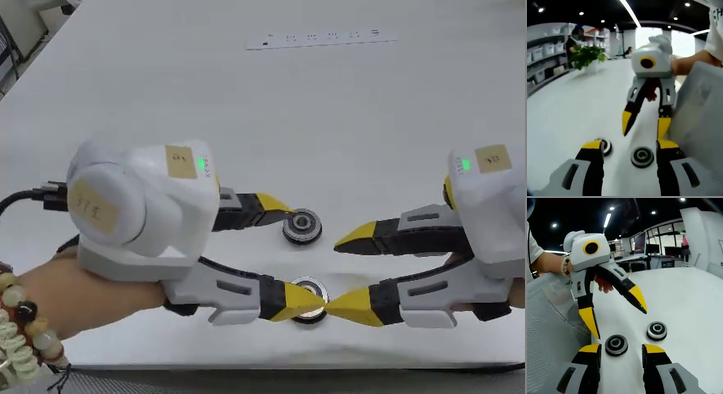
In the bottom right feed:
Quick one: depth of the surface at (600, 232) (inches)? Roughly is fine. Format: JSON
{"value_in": 134}
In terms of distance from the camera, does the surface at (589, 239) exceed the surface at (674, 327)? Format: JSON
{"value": false}
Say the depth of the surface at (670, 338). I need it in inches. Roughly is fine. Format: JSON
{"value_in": 6}
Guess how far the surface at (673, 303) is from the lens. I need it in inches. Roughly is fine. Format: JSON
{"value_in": 10}
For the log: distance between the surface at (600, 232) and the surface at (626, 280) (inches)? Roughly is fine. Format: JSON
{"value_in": 187}
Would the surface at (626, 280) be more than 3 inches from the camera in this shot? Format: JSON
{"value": true}
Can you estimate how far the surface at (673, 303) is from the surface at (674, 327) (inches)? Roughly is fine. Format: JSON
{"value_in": 4}
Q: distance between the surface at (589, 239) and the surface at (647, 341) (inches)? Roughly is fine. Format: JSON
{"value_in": 8}
